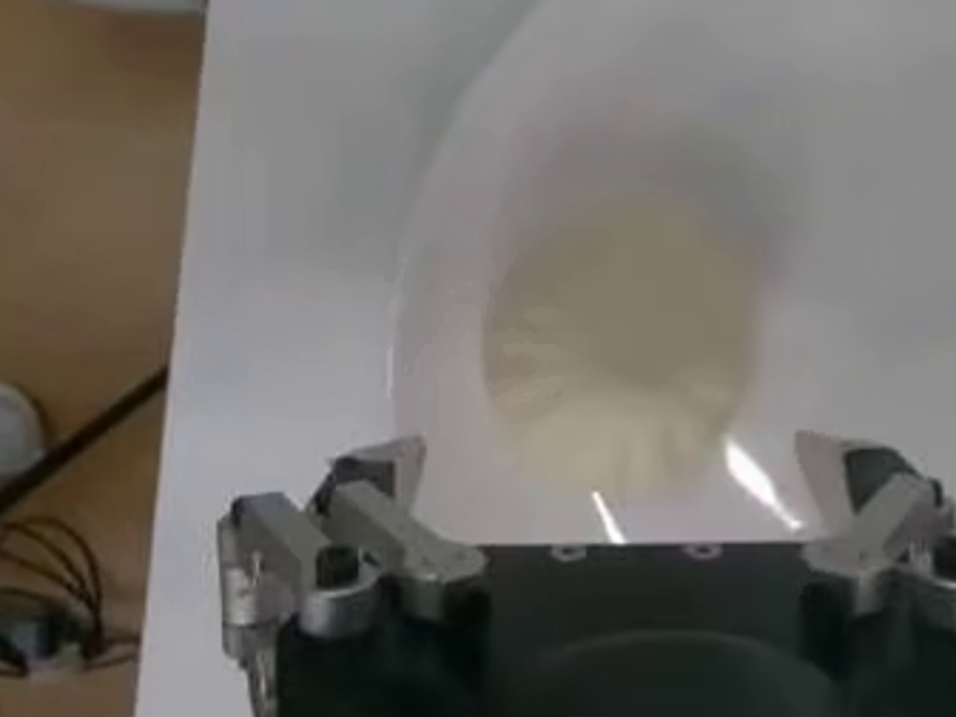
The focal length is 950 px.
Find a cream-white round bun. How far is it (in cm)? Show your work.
Pixel: (621, 342)
Edges: (508, 419), (746, 279)
Apparent size = √((746 − 508)² + (419 − 279)²) = 276 px
Real size ≈ 8.2 cm
Depth = focal length × real size ÷ apparent size = 950 × 8.2 ÷ 276 = 28.2 cm
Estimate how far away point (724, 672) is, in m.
0.130
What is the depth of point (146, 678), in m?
0.317
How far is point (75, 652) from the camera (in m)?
1.108
